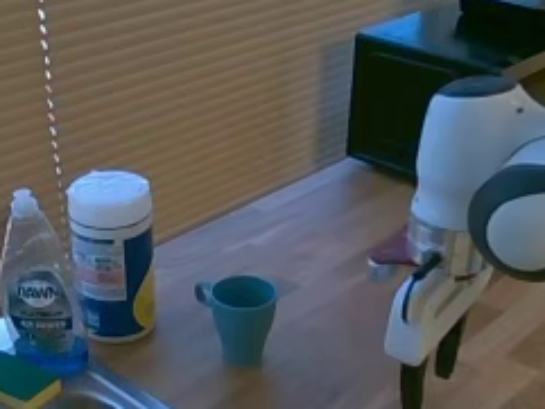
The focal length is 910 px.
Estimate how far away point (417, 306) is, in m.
0.85
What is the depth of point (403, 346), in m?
0.86
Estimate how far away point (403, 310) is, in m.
0.85
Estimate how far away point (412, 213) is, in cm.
88.1
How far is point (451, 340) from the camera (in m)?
1.00
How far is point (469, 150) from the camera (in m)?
0.81
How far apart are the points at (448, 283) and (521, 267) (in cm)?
13.9
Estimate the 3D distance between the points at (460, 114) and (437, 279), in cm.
15.9
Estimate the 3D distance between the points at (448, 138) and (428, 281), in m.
0.14
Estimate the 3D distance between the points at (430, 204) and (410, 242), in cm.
5.2
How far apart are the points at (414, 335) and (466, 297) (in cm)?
12.2
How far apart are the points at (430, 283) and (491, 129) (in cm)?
15.2
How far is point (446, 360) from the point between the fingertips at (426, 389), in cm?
4.4
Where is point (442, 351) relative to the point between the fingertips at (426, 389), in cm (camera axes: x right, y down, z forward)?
2.2, -4.1, 1.6
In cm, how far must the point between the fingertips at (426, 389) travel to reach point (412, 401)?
5.3
